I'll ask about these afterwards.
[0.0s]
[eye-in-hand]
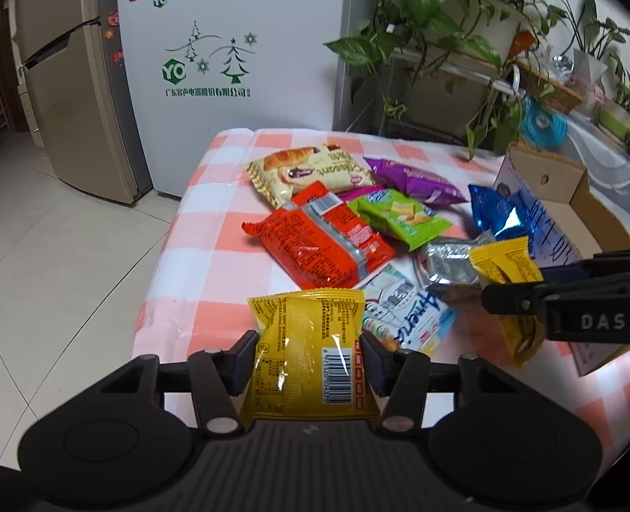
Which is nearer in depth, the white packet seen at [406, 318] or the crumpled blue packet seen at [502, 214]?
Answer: The white packet, I think.
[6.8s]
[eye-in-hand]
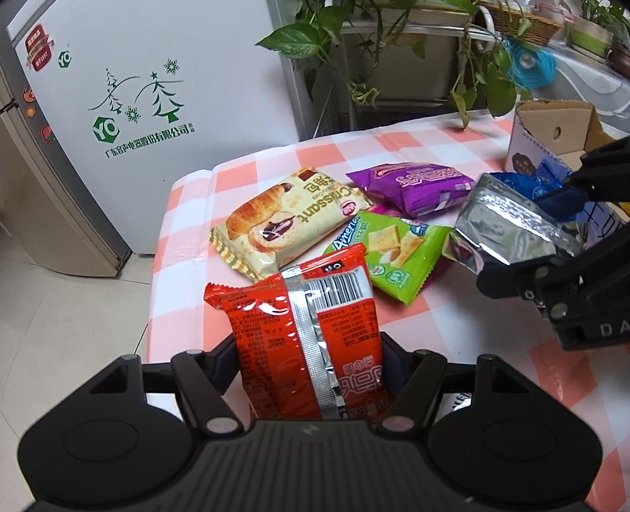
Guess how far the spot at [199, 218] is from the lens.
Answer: The camera is 313 millimeters from the spot at [199, 218].
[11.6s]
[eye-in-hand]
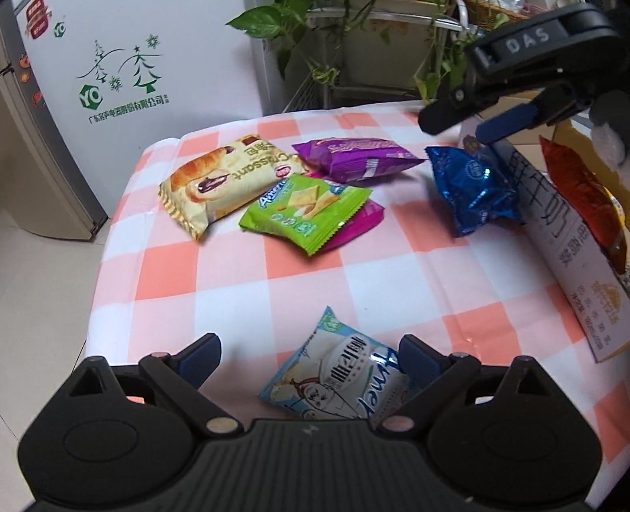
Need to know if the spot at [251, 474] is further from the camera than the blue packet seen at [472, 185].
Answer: Nope
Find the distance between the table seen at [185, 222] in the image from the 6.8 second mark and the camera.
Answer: Roughly 313 millimeters from the viewpoint.
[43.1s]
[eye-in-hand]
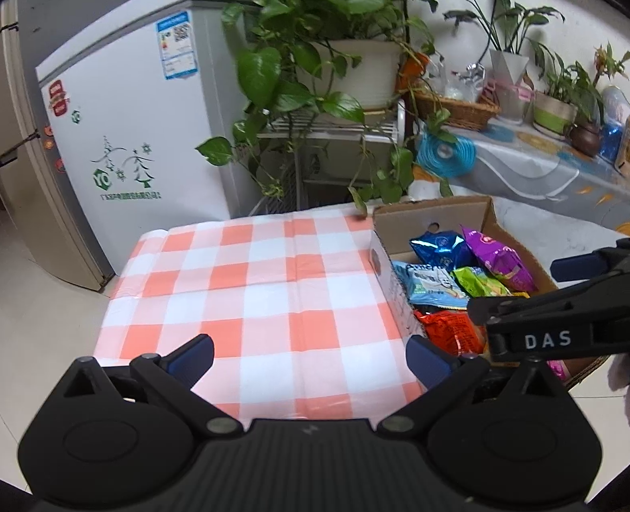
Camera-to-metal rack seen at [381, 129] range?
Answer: The metal rack seen at [381, 129] sits about 441 millimeters away.
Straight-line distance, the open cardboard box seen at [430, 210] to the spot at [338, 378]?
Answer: About 245 millimeters, straight-line.
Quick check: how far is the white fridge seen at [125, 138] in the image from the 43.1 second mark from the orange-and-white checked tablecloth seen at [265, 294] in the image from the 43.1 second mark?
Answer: Best guess: 419 millimeters.
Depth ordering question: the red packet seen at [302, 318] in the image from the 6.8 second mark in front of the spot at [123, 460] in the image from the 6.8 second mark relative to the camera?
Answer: Nope
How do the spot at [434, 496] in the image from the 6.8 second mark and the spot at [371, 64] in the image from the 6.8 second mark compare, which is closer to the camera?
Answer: The spot at [434, 496] in the image from the 6.8 second mark is closest.
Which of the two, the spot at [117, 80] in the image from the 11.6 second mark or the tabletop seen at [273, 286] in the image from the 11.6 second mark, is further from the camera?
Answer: It's the spot at [117, 80] in the image from the 11.6 second mark.
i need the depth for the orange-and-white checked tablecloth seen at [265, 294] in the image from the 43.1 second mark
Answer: Around 377 millimeters.
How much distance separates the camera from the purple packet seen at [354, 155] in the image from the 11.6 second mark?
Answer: Looks like 228 millimeters.
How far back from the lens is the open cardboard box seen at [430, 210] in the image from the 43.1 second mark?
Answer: It's 377 millimeters away.
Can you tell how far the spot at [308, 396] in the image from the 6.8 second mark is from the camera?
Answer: Somewhere near 116 millimeters.
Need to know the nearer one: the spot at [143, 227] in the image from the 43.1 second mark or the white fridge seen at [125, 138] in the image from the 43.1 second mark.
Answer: Looks like the white fridge seen at [125, 138] in the image from the 43.1 second mark.
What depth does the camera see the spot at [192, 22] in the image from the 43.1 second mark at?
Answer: The depth is 308 millimeters.
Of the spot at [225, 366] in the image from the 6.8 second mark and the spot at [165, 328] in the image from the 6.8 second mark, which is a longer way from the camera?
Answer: I'd go with the spot at [165, 328] in the image from the 6.8 second mark.
